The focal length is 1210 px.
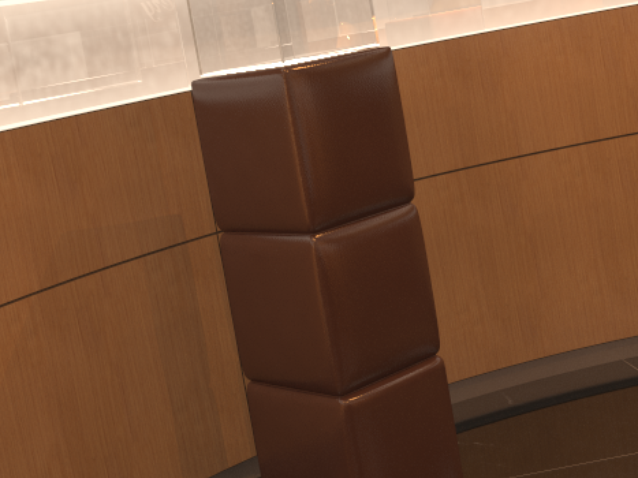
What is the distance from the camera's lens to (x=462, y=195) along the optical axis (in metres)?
4.87

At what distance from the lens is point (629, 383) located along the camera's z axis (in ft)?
16.2

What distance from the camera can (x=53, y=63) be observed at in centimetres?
382

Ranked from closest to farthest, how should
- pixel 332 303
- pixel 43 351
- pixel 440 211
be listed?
pixel 332 303, pixel 43 351, pixel 440 211

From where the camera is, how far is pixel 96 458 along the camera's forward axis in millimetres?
3938

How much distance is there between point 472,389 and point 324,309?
1.67m

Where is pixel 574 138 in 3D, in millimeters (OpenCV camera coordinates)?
(1031, -410, 4987)

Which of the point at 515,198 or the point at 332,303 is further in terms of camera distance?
the point at 515,198

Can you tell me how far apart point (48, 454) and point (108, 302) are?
0.53 metres

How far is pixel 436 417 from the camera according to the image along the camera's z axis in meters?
3.82

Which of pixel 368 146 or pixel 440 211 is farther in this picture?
pixel 440 211

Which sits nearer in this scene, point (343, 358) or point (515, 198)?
point (343, 358)

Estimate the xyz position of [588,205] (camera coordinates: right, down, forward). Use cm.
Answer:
(109, -14, 504)

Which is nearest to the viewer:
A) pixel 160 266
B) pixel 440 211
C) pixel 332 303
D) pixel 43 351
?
pixel 332 303

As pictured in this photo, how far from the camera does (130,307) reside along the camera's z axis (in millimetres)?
4053

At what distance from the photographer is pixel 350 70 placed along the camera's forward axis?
3.56m

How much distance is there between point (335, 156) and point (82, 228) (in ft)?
3.03

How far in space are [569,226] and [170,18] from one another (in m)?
1.90

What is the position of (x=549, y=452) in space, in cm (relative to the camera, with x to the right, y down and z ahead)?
(79, 74, 434)

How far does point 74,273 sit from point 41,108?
0.54m

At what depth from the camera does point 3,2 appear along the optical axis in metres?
3.67

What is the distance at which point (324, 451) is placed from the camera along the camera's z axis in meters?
3.67

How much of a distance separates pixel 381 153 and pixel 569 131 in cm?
157
